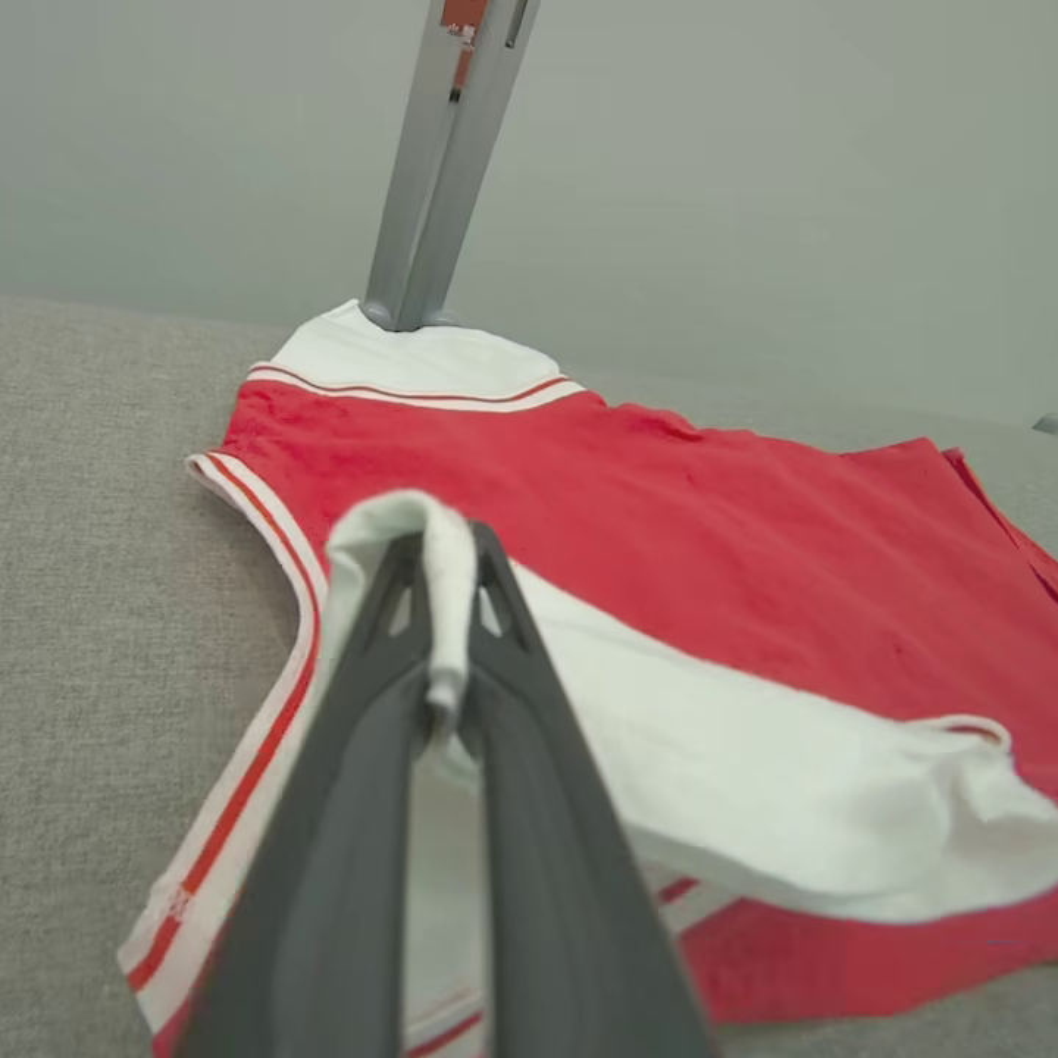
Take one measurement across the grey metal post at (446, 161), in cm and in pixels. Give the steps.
Actual span ≈ 7.6 cm
Endpoints: (397, 148), (485, 171)
Span in the image = √((485 − 397)² + (171 − 148)²) = 91 px
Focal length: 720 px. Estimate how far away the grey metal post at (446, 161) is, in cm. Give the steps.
Depth = focal length × actual span / span in the image = 720 × 7.6 / 91 = 60.1 cm
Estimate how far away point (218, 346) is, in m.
0.320
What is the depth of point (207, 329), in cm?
32.8
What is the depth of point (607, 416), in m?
0.328
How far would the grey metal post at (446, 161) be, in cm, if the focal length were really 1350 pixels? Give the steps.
Depth = focal length × actual span / span in the image = 1350 × 7.6 / 91 = 112.7 cm
